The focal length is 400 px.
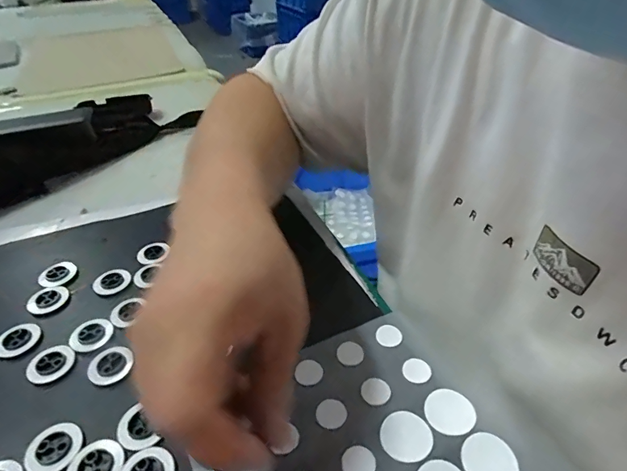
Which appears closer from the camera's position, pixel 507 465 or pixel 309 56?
pixel 507 465

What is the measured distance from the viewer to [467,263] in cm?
26.5

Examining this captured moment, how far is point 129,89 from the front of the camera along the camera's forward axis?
77.9cm

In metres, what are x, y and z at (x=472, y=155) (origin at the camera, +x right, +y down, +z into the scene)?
(0.095, -0.048, 0.237)

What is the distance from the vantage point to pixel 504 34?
0.208 m

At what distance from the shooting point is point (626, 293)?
0.575 ft

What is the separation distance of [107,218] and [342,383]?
297mm

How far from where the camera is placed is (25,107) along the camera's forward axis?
709mm

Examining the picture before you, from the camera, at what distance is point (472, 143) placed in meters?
0.236

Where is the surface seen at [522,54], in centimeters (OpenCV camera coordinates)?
(10.5, -9.1, 19.9)

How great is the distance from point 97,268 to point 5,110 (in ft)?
1.727

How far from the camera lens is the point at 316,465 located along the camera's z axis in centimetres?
21.5

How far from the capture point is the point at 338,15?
305 mm

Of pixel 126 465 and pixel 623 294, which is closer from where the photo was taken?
pixel 623 294

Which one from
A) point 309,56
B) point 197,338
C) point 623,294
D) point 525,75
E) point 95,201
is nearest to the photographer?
point 197,338

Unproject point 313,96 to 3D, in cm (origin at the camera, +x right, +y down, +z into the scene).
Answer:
(0.0, -11.4, 32.4)

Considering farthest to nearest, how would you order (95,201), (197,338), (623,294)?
1. (95,201)
2. (623,294)
3. (197,338)

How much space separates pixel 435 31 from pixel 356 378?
222 mm

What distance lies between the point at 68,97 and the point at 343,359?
2.486ft

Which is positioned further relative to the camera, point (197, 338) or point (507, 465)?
point (507, 465)

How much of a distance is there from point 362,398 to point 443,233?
4.72 inches

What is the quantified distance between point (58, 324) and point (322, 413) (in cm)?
20.5

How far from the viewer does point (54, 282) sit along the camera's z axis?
329 mm
